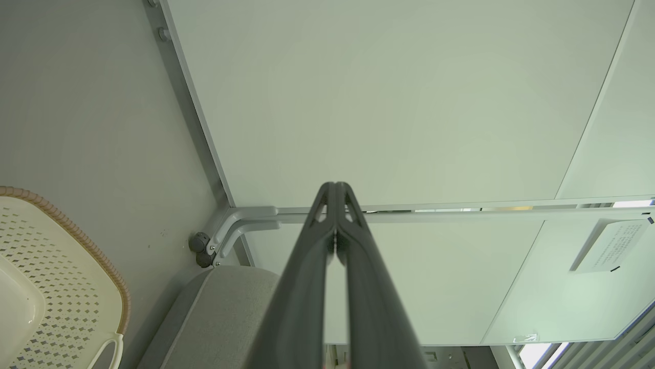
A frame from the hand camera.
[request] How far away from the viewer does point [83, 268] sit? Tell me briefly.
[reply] Somewhere near 36.1 cm.
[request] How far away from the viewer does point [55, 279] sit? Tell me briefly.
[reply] Somewhere near 36.4 cm.
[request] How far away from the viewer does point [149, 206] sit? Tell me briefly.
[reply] Somewhere near 63.1 cm.
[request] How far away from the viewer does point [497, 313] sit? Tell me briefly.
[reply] Somewhere near 121.1 cm.
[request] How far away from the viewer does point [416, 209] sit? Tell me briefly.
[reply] Somewhere near 90.6 cm.
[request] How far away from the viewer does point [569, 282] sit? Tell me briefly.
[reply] Somewhere near 106.6 cm.
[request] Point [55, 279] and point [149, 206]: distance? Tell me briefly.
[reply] It comes to 28.1 cm.
